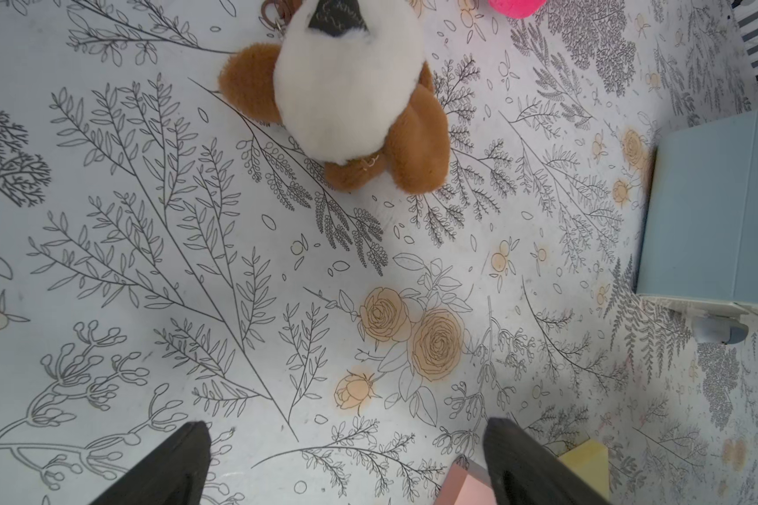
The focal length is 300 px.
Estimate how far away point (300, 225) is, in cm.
13.8
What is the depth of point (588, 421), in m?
0.226
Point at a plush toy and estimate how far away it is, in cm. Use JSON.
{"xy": [344, 83], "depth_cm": 10.8}
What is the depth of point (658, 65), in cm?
25.8
